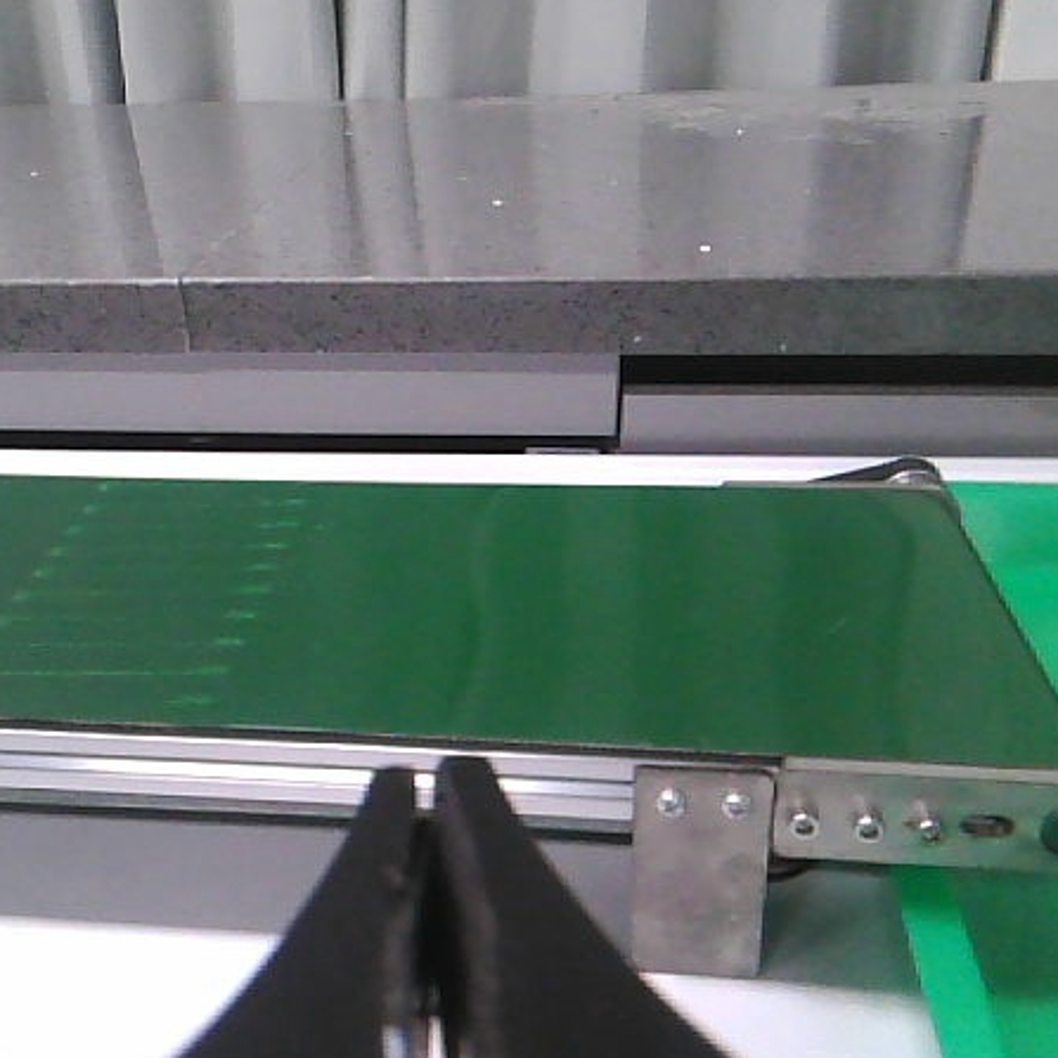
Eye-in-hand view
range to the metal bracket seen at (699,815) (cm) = 29.4
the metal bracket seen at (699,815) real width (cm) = 3.3
